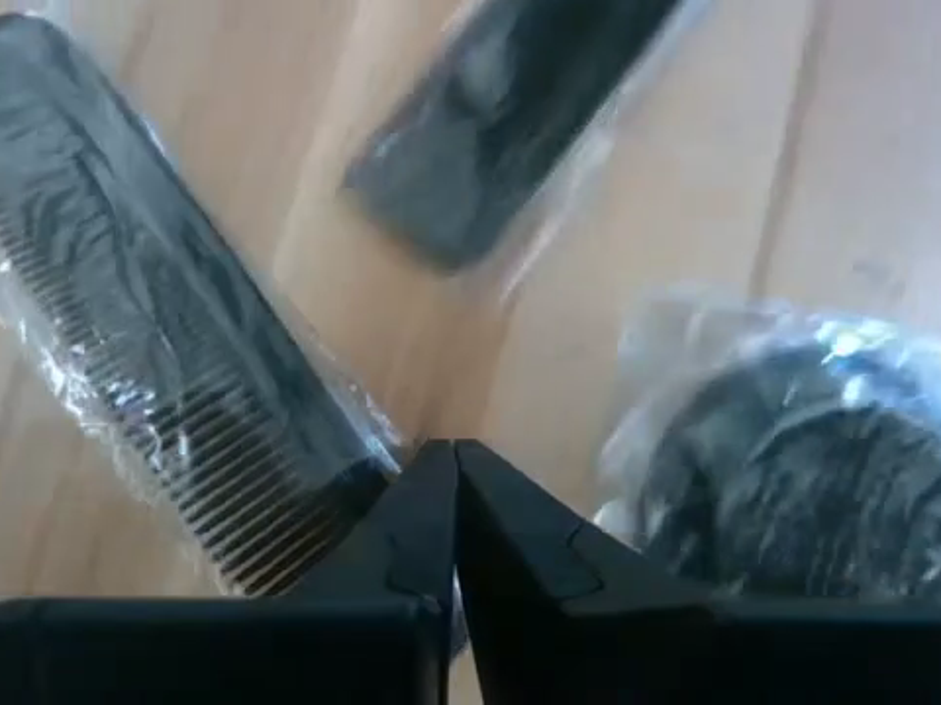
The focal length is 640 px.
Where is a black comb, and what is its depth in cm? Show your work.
Location: (187, 363)
Opposite edges: (59, 347), (216, 233)
Size in pixels = sqrt((216 - 59)^2 + (347 - 233)^2) = 194 px
True size: about 3.1 cm
Depth = focal length * true size / size in pixels = 640 * 3.1 / 194 = 10.2 cm
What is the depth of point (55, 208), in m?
0.105
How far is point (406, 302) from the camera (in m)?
0.111
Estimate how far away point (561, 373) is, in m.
0.113
